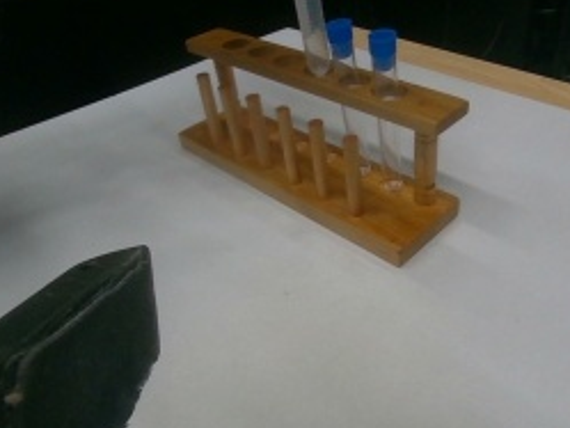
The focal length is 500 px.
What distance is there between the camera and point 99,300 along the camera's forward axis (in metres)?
0.074

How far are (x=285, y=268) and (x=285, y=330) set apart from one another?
0.161 feet

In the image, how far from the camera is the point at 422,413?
8.87 inches

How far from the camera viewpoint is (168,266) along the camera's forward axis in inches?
13.19

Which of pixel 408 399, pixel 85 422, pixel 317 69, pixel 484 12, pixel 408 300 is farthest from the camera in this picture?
pixel 484 12

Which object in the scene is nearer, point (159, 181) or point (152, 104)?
point (159, 181)

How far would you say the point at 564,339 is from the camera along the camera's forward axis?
0.797 feet

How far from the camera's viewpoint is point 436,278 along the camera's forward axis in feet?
0.956

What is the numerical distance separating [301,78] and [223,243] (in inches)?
4.82

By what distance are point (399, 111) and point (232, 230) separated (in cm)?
14.3

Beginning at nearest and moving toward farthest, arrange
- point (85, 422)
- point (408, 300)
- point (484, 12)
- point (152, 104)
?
point (85, 422) → point (408, 300) → point (152, 104) → point (484, 12)

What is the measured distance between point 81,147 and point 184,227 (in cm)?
17.4

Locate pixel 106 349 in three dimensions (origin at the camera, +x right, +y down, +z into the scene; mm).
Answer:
(-26, 20, 76)

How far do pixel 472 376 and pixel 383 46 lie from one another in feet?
0.608

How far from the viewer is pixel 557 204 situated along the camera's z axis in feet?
1.074

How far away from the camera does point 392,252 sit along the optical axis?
0.300 meters

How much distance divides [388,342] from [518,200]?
0.514ft

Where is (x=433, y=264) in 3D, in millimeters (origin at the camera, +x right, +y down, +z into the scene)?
(93, 31, 301)

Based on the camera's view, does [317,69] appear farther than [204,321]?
Yes

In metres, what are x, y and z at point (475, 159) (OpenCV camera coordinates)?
(0.152, -0.044, 0.384)

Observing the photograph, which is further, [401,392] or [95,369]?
[401,392]

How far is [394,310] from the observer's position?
0.910 feet

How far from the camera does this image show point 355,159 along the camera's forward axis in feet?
0.985
